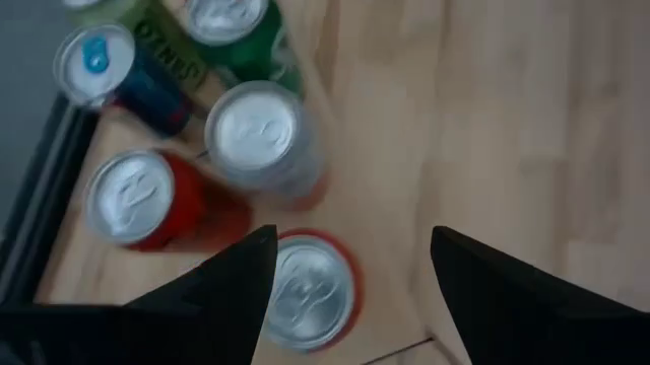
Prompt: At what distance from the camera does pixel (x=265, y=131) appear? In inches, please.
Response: 7.4 in.

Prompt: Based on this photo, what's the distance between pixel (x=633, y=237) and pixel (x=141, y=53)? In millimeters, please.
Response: 434 mm.

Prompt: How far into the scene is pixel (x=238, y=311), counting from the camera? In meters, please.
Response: 0.073 m.

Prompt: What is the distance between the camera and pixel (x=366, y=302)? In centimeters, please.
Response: 27.0 cm.

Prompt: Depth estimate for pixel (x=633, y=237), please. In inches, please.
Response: 11.8 in.

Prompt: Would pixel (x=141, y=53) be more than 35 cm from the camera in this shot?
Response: No.

